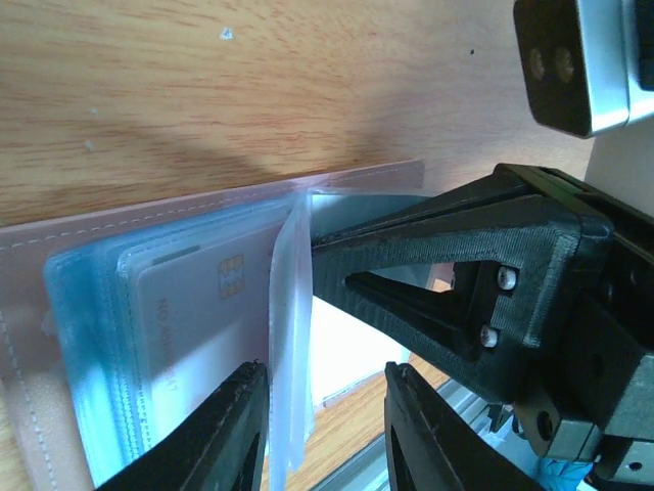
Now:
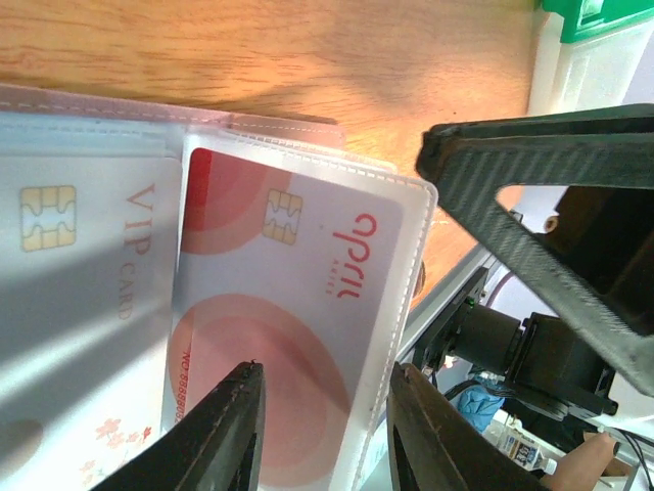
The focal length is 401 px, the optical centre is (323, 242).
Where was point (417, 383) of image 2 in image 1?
on the gripper
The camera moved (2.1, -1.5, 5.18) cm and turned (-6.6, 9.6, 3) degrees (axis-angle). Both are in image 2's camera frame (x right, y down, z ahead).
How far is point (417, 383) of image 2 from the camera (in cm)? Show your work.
Match in image 1: it moves with the camera, so can't triangulate
Depth ≈ 8.0 cm
